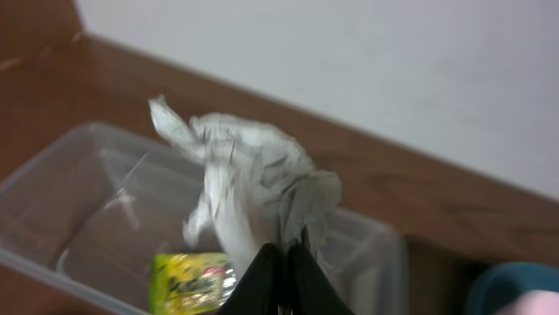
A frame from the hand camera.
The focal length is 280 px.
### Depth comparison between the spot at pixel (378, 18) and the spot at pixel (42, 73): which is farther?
Looks like the spot at pixel (42, 73).

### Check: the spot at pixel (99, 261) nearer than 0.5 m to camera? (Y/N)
Y

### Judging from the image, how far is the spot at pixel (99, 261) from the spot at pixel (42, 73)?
It's about 0.358 m.

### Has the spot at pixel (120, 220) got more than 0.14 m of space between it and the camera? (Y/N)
Y

